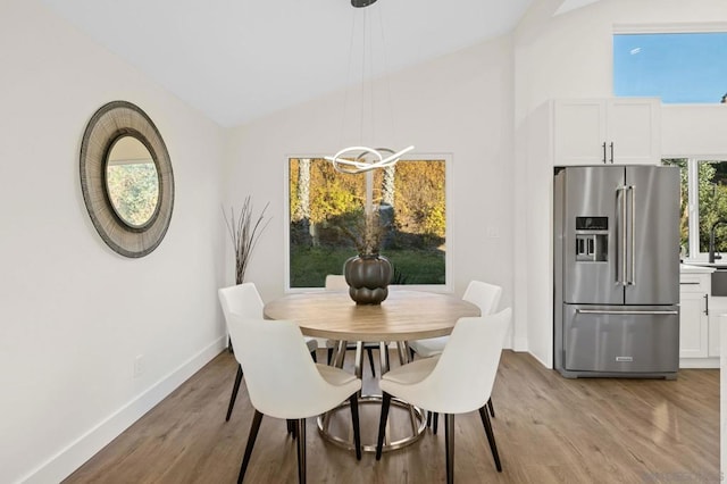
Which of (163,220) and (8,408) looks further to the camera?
(163,220)

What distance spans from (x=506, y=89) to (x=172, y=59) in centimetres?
318

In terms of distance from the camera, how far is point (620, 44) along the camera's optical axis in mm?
4148

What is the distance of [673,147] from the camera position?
13.1ft

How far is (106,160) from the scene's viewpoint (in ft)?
7.43

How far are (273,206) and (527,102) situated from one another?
2842 mm

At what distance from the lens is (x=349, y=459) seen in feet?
6.93

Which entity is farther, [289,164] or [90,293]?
[289,164]

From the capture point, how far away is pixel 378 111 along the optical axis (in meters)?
4.23

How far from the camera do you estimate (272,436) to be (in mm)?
2357

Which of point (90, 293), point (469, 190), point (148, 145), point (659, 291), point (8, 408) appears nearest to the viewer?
point (8, 408)

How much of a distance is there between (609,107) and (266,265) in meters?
3.55

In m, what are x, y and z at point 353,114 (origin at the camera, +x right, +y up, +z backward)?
(-0.10, 1.35, -4.23)

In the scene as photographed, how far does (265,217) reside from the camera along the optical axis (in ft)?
13.9

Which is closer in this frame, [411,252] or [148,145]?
[148,145]

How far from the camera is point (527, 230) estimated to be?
4.09 meters

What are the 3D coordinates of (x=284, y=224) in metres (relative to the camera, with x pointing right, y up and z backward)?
(-0.84, 0.19, -4.26)

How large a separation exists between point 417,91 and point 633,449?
3516mm

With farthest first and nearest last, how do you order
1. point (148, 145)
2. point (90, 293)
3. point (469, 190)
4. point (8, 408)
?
point (469, 190) → point (148, 145) → point (90, 293) → point (8, 408)

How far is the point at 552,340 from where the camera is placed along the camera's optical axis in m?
3.52

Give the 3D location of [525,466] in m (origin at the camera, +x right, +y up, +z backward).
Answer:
(0.83, -1.15, -2.05)

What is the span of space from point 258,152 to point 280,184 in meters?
0.40

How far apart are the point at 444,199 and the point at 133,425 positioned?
333 cm
